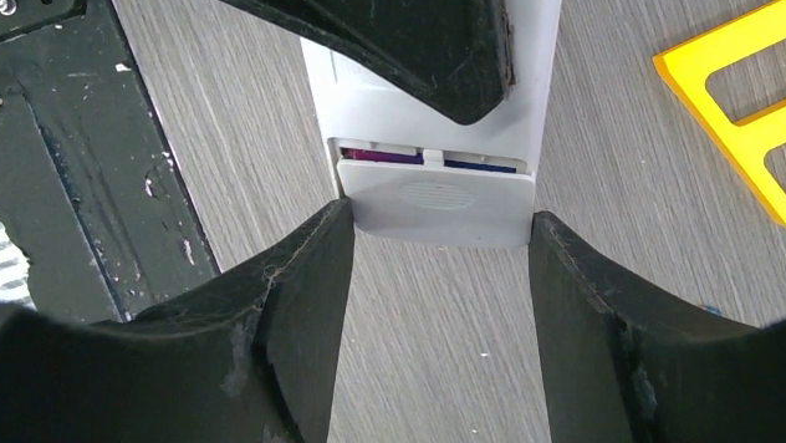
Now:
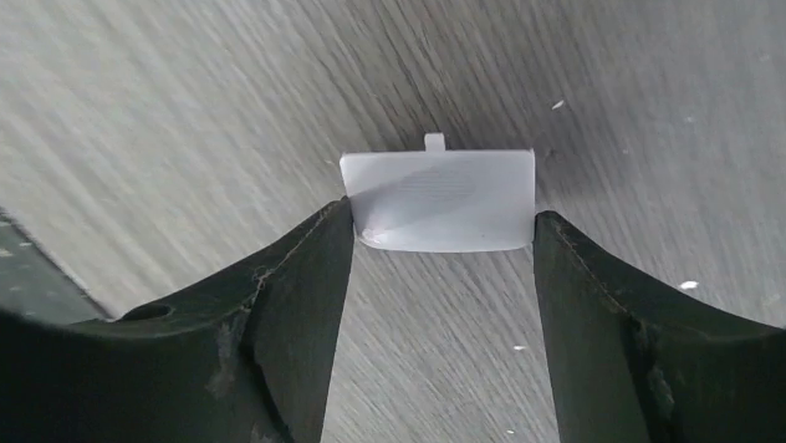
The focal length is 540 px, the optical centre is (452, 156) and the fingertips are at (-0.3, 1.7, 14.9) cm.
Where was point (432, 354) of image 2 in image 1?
[427, 354]
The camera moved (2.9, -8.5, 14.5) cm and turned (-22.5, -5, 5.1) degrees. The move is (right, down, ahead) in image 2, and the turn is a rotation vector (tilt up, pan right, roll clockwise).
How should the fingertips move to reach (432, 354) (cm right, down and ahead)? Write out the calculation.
Match in image 1: (427, 354)
Lens distortion: small
With the camera's turn undone = (427, 354) rotated by (22.5, 5, -5.1) degrees = (482, 133)
Shift in y = 133 - 354 = -221 px
Pixels from centre = 133 - 156 = -23 px
Depth = (focal length × move down - pixels from centre × move ahead) / shift = (540 × (-8.5) - (-23) × 14.5) / (-221) = (-4590 - (-333.5)) / (-221) = -4256.5 / (-221) = 19.3 cm
Right of the camera = (x - centre x) × depth / focal length = (432 - 452) × 19.3 / 540 = -0.7 cm
Down from the camera = (y - centre y) × depth / focal length = (354 - 156) × 19.3 / 540 = 7.1 cm
Offset = (right, down, depth) - fingertips = (-0.7, 7.1, 19.3) - (-0.3, 1.7, 14.9) = (-0.4, 5.4, 4.4) cm
Would closing now pinch that exact spot? no
